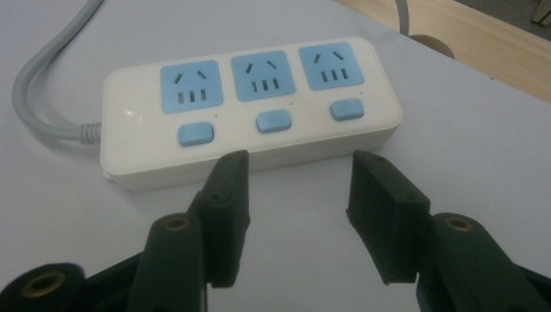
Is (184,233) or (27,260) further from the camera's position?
(27,260)

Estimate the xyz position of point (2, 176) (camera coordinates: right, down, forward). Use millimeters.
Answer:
(-164, 12, 175)

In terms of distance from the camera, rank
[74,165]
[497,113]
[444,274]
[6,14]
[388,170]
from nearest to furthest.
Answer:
1. [444,274]
2. [388,170]
3. [74,165]
4. [497,113]
5. [6,14]

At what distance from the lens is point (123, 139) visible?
154mm

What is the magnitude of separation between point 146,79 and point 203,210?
12.6 cm

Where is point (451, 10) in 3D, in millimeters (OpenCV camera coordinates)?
(167, -139, 279)

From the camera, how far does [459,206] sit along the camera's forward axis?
17.5 cm

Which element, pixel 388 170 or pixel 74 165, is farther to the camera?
pixel 74 165

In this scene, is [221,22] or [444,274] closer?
[444,274]

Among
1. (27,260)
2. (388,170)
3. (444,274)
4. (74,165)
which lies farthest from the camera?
(74,165)

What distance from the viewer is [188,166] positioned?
154 millimetres

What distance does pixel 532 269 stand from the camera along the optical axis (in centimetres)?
16.2

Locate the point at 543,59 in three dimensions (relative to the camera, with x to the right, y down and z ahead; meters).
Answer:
(0.233, -0.084, 0.257)

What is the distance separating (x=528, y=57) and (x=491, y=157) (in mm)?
137

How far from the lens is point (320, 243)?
16.4cm

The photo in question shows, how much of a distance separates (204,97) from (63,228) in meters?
0.107

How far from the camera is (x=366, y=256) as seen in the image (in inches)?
6.37

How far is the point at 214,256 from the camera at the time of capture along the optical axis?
0.075 m

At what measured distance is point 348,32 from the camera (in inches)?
9.13

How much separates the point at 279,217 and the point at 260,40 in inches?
5.38

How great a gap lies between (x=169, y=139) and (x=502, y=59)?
283 mm

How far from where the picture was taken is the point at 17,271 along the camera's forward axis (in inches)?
6.06

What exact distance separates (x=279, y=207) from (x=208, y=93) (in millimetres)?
77
